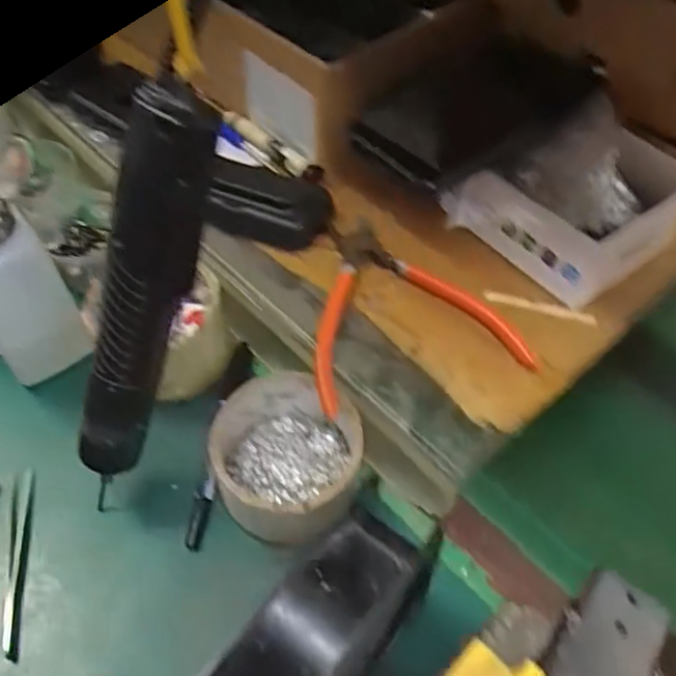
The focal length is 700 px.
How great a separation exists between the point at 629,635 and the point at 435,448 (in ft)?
0.508

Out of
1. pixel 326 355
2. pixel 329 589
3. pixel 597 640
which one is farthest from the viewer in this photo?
pixel 326 355

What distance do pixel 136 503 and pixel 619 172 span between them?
34.4 cm

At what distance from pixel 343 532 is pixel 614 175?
267 millimetres

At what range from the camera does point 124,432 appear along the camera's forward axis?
357 mm

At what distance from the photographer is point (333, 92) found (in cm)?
43.6

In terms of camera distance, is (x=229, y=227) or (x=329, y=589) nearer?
(x=329, y=589)

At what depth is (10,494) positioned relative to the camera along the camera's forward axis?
412 millimetres

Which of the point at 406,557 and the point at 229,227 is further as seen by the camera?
the point at 229,227

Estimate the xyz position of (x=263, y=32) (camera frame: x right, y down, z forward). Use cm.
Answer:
(-4.6, -19.0, 43.7)

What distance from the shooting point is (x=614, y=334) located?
41.4 centimetres

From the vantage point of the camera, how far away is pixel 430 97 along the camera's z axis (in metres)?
0.541

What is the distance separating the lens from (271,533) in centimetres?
39.3

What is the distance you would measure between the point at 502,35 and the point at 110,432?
1.203 ft

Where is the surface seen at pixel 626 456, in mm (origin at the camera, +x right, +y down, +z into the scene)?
(183, 75, 445)

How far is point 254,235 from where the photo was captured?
1.500 ft

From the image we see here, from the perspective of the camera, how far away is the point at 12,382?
1.504 feet

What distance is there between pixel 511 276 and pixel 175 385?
0.725 feet

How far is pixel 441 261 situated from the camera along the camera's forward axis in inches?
17.28

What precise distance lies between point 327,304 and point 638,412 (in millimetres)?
217

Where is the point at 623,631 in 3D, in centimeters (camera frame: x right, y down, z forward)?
(9.2, 9.5, 22.7)

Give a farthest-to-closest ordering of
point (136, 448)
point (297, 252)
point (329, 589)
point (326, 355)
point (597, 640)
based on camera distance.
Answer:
point (297, 252) > point (326, 355) > point (136, 448) > point (329, 589) > point (597, 640)

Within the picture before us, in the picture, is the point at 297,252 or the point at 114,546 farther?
the point at 297,252
